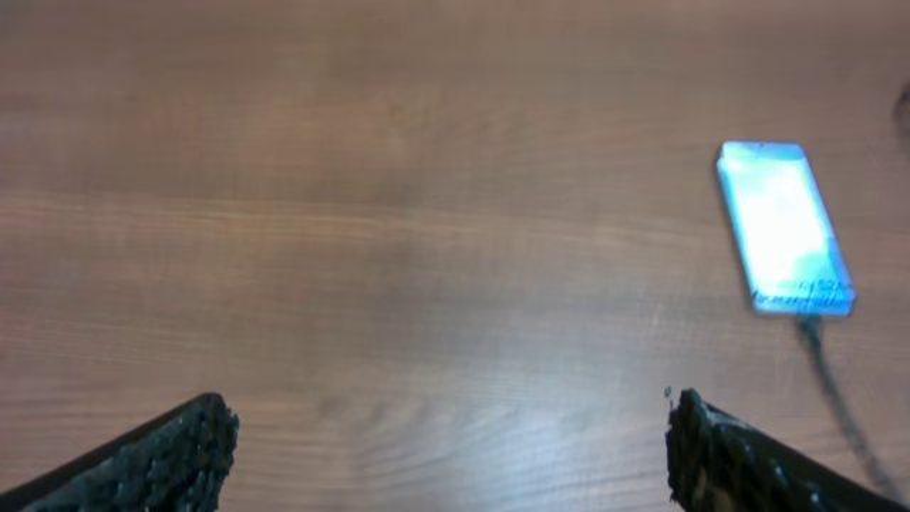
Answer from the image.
How far is it from the fingertips to the phone located at 798,276? roughly 0.383 metres
